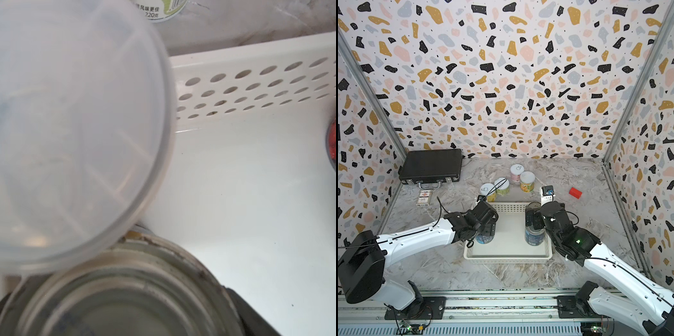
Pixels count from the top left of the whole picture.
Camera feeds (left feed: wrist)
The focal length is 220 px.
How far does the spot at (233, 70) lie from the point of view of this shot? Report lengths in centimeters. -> 13.8
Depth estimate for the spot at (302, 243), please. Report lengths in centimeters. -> 19.9
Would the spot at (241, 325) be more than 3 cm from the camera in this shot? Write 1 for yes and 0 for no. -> 1
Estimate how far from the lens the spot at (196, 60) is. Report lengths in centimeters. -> 12.3
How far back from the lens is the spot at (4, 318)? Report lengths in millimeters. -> 54
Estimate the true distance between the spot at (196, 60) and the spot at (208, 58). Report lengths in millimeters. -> 6
